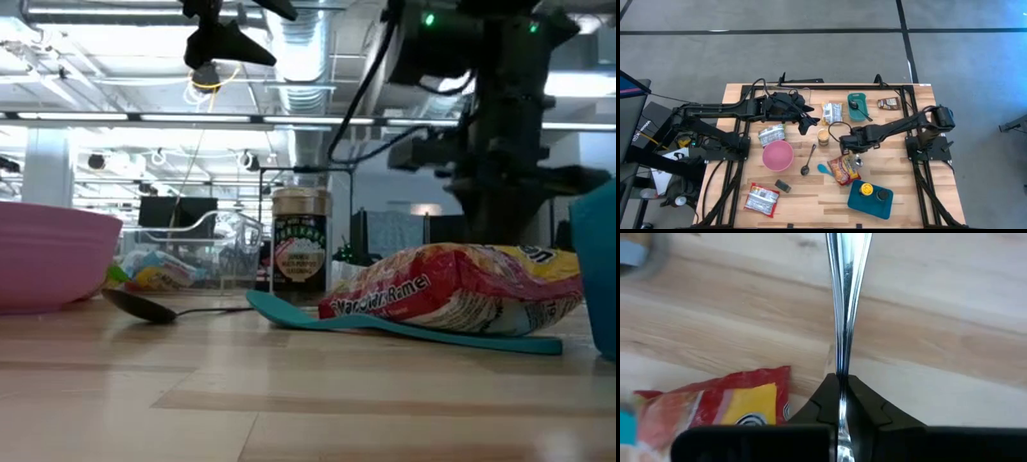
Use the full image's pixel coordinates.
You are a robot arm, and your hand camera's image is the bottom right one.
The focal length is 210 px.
- depth of the spot at pixel x=746, y=315
(in m) Digits only.
= 0.142
- Tell me how far it is between the spot at pixel x=1014, y=245 and the spot at pixel x=710, y=287. (in m) Digits only.
= 0.189
- Between the spot at pixel x=660, y=291 and the spot at pixel x=1014, y=245, which is at greater depth?
= spot at pixel x=660, y=291
- what depth is the spot at pixel x=955, y=410 at
(in m) Digits only.
= 0.145
- i need the depth for the spot at pixel x=873, y=282
(in m) Digits only.
= 0.130
- Camera distance of the spot at pixel x=710, y=287 in m? Digits only.
= 0.139
